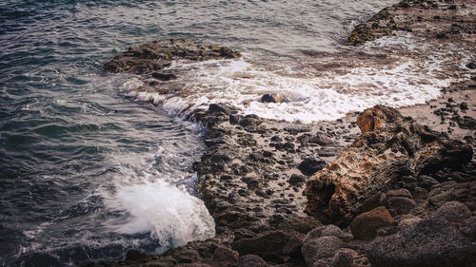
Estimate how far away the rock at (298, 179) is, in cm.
714.5
